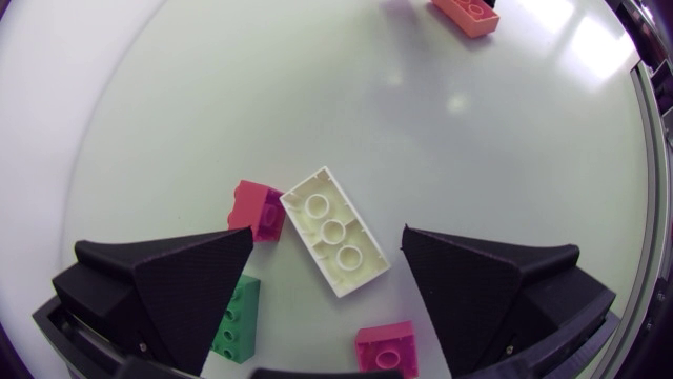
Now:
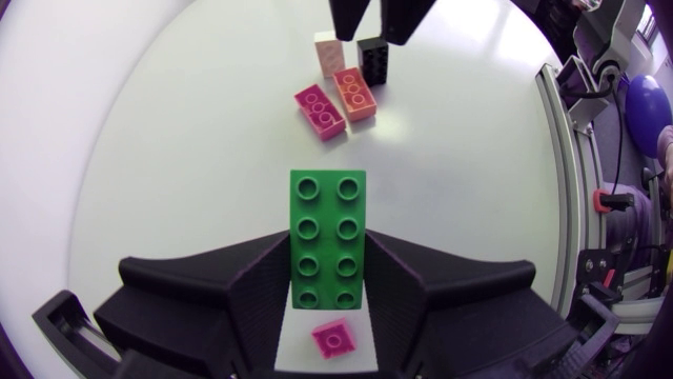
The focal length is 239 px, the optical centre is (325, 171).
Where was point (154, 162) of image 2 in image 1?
[179, 64]
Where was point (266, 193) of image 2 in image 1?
[326, 101]
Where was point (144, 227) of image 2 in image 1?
[147, 141]
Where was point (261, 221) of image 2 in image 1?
[310, 142]
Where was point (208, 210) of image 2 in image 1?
[233, 119]
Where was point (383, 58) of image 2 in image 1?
out of view
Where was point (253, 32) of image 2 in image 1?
out of view
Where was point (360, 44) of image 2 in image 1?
out of view
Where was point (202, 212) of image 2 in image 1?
[223, 121]
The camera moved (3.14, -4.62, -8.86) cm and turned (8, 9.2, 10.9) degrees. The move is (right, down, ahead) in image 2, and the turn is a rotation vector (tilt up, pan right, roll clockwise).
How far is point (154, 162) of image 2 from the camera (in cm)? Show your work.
Same point in image 1: (179, 64)
Lens distortion: too large to triangulate
Depth ≈ 30.1 cm
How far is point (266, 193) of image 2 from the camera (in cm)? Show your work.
Same point in image 1: (326, 101)
Lens distortion: small
Without the rotation = (326, 101) rotated by (-8, -9.2, -10.9) degrees = (278, 140)
Shift in y = 140 - 193 = -53 px
Pixels from centre = 140 - 171 = -31 px
Depth = (focal length · move down - pixels from centre · move ahead) / shift = (239 · (-4.62) - (-31) · (-8.86)) / (-53) = (-1104.18 - 274.66) / (-53) = -1378.84 / (-53) = 26.0 cm
